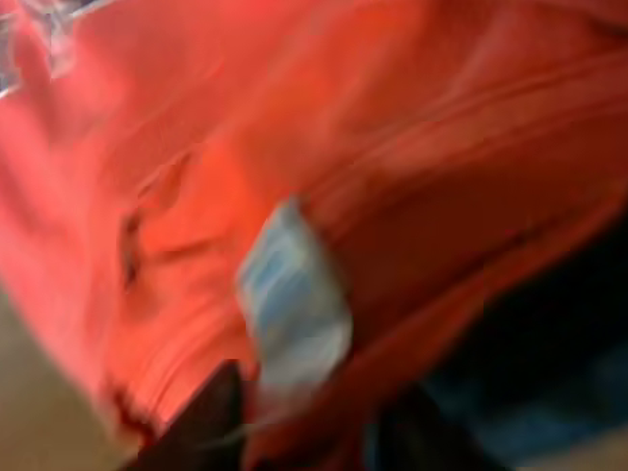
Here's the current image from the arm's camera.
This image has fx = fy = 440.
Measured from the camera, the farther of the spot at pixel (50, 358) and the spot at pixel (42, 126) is the spot at pixel (50, 358).
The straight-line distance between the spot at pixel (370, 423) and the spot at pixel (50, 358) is 38.6 cm.
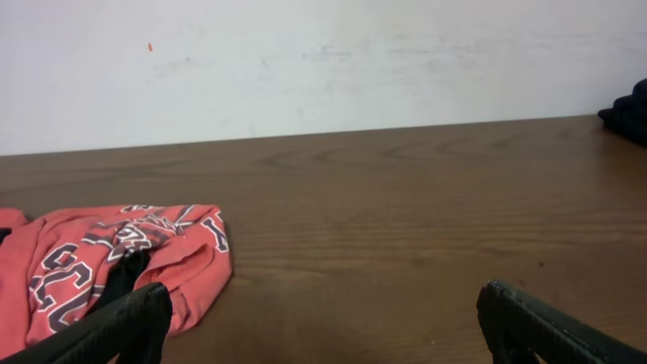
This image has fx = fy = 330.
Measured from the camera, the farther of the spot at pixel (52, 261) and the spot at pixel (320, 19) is the spot at pixel (320, 19).
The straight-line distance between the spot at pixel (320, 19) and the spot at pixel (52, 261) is 47.1 cm.
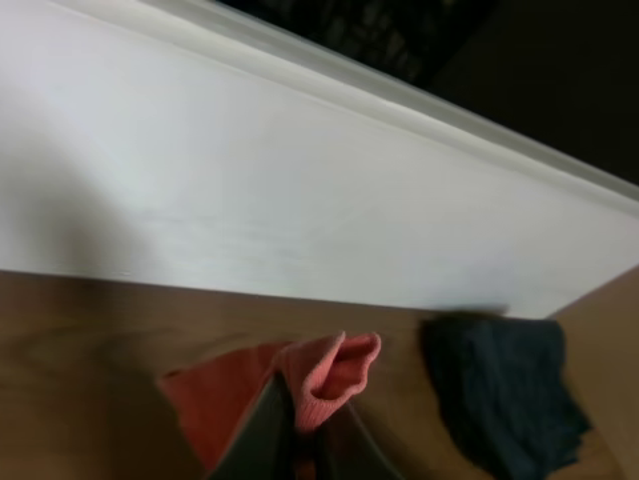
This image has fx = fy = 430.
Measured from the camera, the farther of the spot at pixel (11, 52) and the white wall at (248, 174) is the white wall at (248, 174).
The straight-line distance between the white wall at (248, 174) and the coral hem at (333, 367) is 40.0 cm.
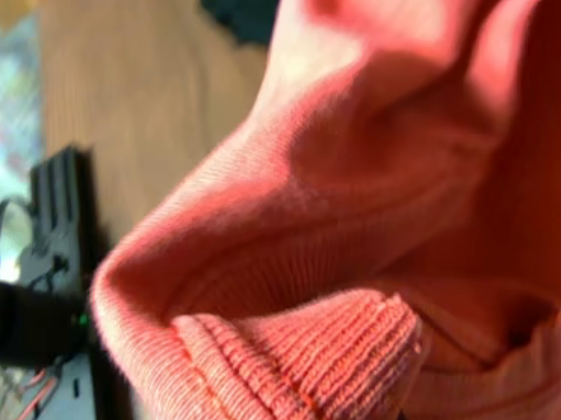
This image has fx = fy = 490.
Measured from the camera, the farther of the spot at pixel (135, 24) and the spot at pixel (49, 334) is the spot at pixel (135, 24).
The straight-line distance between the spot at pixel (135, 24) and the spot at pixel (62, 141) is 16.3 cm.
